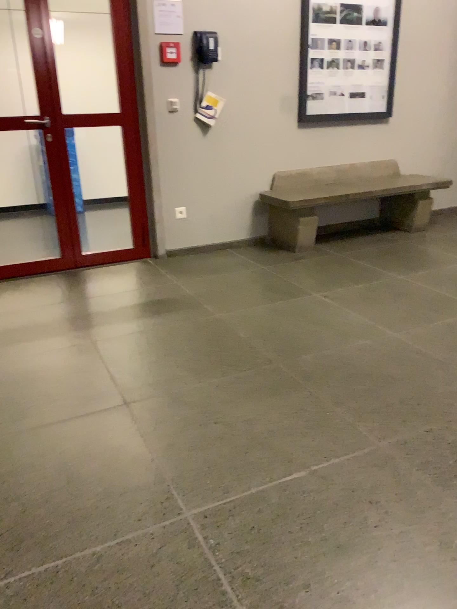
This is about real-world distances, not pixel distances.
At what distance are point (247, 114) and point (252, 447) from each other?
3.03 meters

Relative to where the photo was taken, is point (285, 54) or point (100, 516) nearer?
point (100, 516)

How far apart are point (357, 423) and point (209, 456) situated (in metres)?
0.58

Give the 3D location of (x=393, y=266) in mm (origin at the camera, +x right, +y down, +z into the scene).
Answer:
(1231, -234, 3766)

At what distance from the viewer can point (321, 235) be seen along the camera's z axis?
457 cm

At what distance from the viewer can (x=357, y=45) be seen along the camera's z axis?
4.27 m

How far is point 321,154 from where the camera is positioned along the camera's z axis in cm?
447

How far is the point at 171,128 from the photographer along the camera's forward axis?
3828mm

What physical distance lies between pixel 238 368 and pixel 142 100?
2.29 meters

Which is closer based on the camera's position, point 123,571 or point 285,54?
point 123,571

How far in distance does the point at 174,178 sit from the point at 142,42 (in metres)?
0.96

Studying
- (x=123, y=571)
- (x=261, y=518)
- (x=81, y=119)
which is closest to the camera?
(x=123, y=571)

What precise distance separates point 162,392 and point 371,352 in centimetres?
104

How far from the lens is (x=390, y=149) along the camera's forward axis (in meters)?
4.78

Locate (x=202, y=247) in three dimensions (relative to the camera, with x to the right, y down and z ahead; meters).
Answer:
(-0.21, -0.42, 4.24)

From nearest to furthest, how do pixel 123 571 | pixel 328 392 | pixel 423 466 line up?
pixel 123 571
pixel 423 466
pixel 328 392

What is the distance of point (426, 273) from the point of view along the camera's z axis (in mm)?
3553

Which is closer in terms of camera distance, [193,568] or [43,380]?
[193,568]

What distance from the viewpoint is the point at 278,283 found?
348 cm

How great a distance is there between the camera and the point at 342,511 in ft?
4.86

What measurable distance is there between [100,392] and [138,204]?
2.04m

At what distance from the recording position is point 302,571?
1.30 metres

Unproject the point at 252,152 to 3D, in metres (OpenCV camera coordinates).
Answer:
(0.20, -1.20, 4.18)
